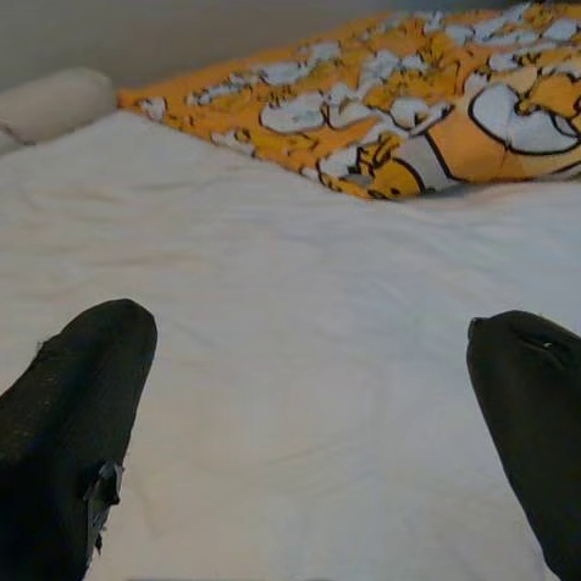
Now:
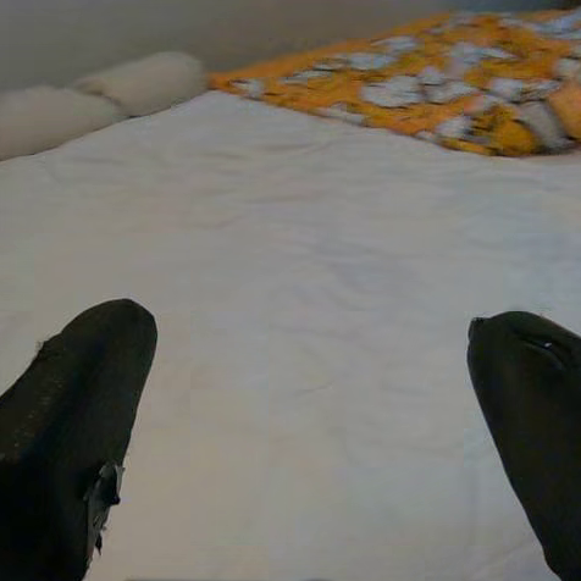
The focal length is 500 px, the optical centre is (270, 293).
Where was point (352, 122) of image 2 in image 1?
[243, 153]
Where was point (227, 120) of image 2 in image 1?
[119, 149]
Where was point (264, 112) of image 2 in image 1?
[159, 140]
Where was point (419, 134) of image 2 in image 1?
[302, 171]
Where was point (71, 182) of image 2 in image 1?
out of view
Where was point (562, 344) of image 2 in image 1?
on the gripper
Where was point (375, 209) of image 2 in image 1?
[227, 272]
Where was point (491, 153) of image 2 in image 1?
[370, 196]
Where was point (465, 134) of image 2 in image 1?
[348, 172]
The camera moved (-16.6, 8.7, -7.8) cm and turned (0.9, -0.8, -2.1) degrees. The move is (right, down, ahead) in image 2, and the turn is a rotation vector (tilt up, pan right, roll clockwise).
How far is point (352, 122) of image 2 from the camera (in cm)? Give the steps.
Same point in image 1: (243, 153)
Lens distortion: small
Corrected for the turn = (243, 153) rotated by (-0.9, 0.8, 2.1) degrees = (255, 161)
Parallax in x = 255 - 352 = -97 px
Pixels from centre = 255 - 270 = -15 px
Depth = (focal length * move right - pixels from centre * move ahead) / parallax = (500 * (-16.6) - (-15) * (-7.8)) / (-97) = (-8300 - 117) / (-97) = -8417 / (-97) = 86.8 cm
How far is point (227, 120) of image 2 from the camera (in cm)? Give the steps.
Same point in image 1: (119, 149)
Lens distortion: small
Corrected for the turn = (119, 149) rotated by (-0.9, 0.8, 2.1) degrees = (132, 153)
Parallax in x = 132 - 227 = -95 px
Pixels from centre = 132 - 270 = -138 px
Depth = (focal length * move right - pixels from centre * move ahead) / parallax = (500 * (-16.6) - (-138) * (-7.8)) / (-95) = (-8300 - 1076.4) / (-95) = -9376.4 / (-95) = 98.7 cm
